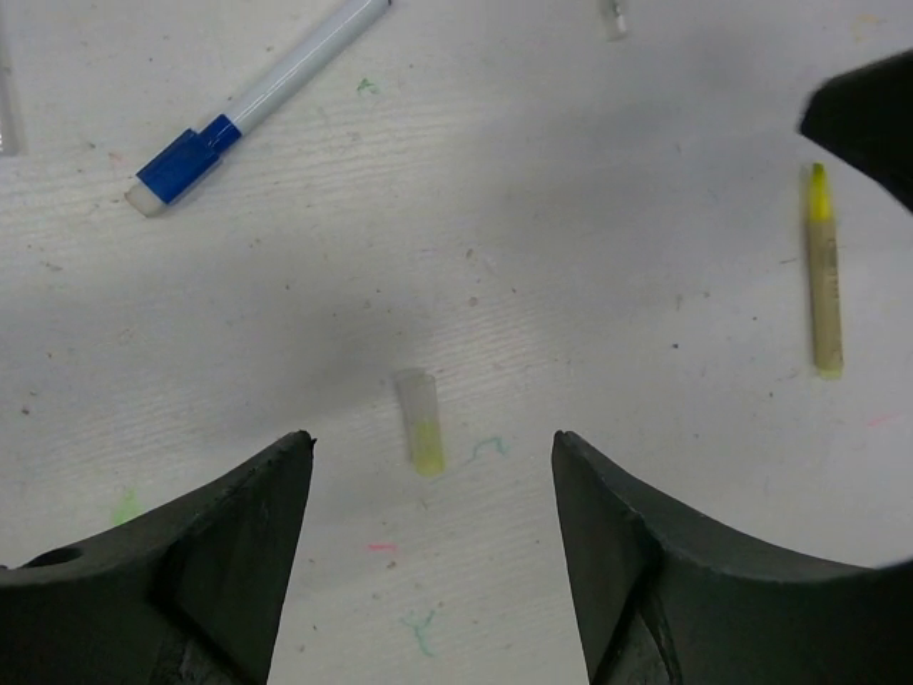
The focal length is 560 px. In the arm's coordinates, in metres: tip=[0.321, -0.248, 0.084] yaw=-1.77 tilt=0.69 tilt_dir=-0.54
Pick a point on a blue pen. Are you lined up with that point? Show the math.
Blue pen: at (257, 100)
Going straight down, the gripper lands at: (391, 373)
Gap right in the picture ≈ -0.044 m
Gap up in the picture ≈ 0.096 m
Picture right, in the arm's axes = (cos(yaw), sin(yaw)) = (cos(-1.77), sin(-1.77)) = (-0.198, -0.980)
Picture up, in the arm's axes = (-sin(yaw), cos(yaw)) = (0.980, -0.198)
Move = gap right · picture right + gap up · picture up = -0.044 · (-0.198, -0.980) + 0.096 · (0.980, -0.198) = (0.103, 0.024) m
Goal = tip + move = (0.321, -0.248) + (0.103, 0.024) = (0.424, -0.224) m
Distance to move = √(0.103² + 0.024²) = 0.106 m
Lined up (within 0.02 m)? 0.106 ≥ 0.02, so no
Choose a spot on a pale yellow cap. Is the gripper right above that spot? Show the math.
Pale yellow cap: at (420, 421)
Going straight down, the gripper lands at: (391, 373)
Gap right in the picture ≈ 0.011 m
Gap up in the picture ≈ -0.021 m
Picture right, in the arm's axes = (cos(yaw), sin(yaw)) = (cos(-1.77), sin(-1.77)) = (-0.198, -0.980)
Picture up, in the arm's axes = (-sin(yaw), cos(yaw)) = (0.980, -0.198)
Move = gap right · picture right + gap up · picture up = 0.011 · (-0.198, -0.980) + (-0.021) · (0.980, -0.198) = (-0.023, -0.007) m
Goal = tip + move = (0.321, -0.248) + (-0.023, -0.007) = (0.298, -0.255) m
Distance to move = √((-0.023)² + (-0.007)²) = 0.024 m
Lined up (within 0.02 m)? 0.024 ≥ 0.02, so no
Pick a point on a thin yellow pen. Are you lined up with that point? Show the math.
Thin yellow pen: at (823, 271)
Going straight down, the gripper lands at: (391, 373)
Gap right in the picture ≈ 0.208 m
Gap up in the picture ≈ 0.038 m
Picture right, in the arm's axes = (cos(yaw), sin(yaw)) = (cos(-1.77), sin(-1.77)) = (-0.198, -0.980)
Picture up, in the arm's axes = (-sin(yaw), cos(yaw)) = (0.980, -0.198)
Move = gap right · picture right + gap up · picture up = 0.208 · (-0.198, -0.980) + 0.038 · (0.980, -0.198) = (-0.004, -0.211) m
Goal = tip + move = (0.321, -0.248) + (-0.004, -0.211) = (0.317, -0.459) m
Distance to move = √((-0.004)² + (-0.211)²) = 0.211 m
Lined up (within 0.02 m)? 0.211 ≥ 0.02, so no
